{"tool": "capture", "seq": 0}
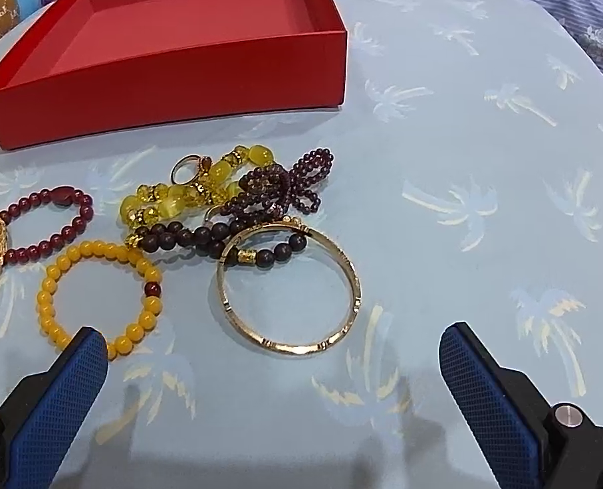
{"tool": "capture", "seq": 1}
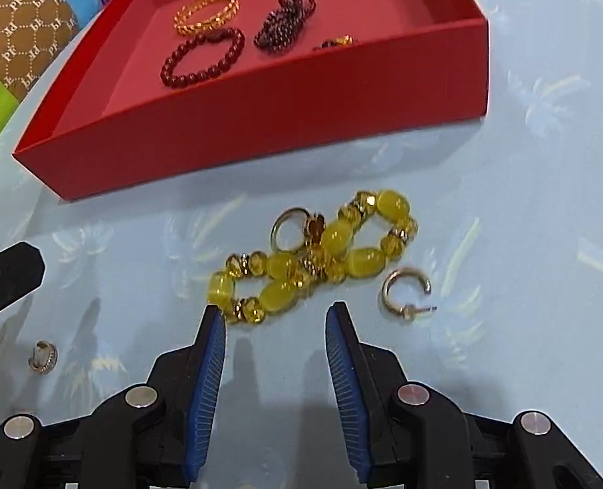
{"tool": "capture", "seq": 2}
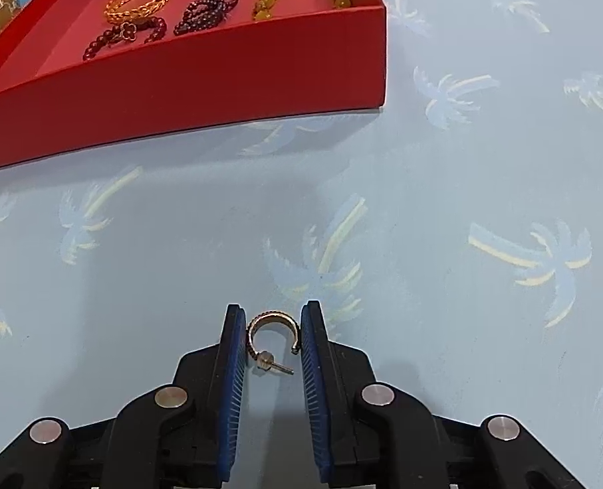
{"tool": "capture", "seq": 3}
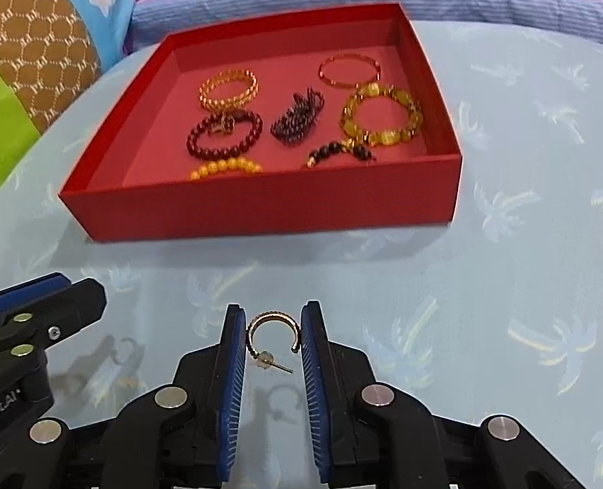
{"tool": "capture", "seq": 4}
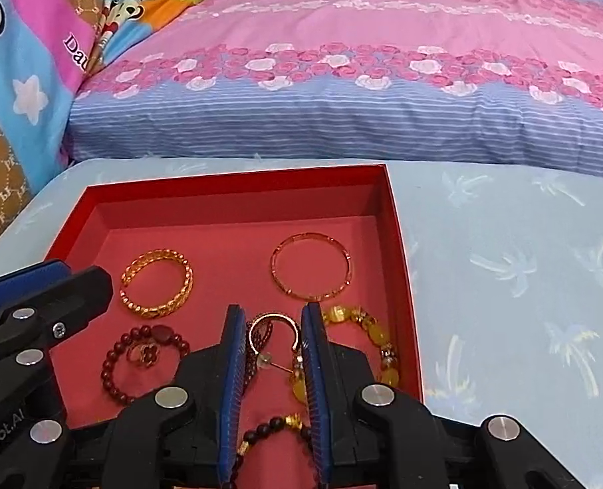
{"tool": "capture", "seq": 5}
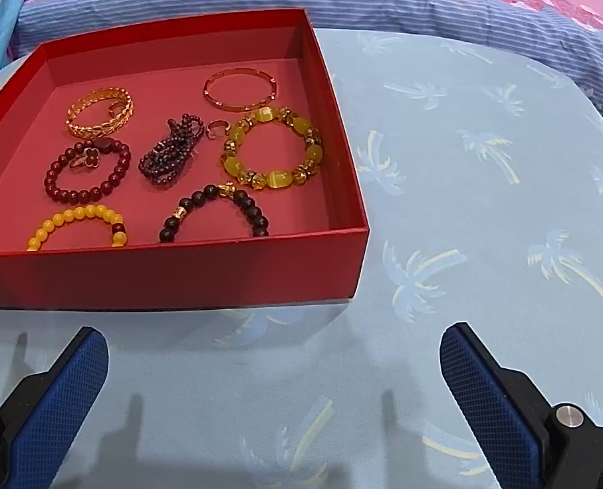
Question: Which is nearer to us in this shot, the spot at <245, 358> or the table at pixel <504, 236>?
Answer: the spot at <245, 358>

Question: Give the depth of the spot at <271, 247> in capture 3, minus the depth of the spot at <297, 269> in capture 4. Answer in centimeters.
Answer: -4.6 cm

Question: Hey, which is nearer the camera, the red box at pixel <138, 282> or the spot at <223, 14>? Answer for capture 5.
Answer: the red box at pixel <138, 282>

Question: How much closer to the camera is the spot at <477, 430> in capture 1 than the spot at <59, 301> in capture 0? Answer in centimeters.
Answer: 9.3 cm

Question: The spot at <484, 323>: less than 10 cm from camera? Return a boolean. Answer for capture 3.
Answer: false

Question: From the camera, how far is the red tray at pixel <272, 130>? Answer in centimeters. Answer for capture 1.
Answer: 17.2 cm

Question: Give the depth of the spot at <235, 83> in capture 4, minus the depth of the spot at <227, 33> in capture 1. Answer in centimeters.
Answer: 17.1 cm

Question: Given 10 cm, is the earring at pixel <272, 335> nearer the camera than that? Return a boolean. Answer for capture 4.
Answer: false

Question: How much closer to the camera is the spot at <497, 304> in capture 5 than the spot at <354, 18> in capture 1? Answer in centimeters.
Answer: 4.0 cm

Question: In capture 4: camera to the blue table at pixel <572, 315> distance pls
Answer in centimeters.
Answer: 22.8 cm

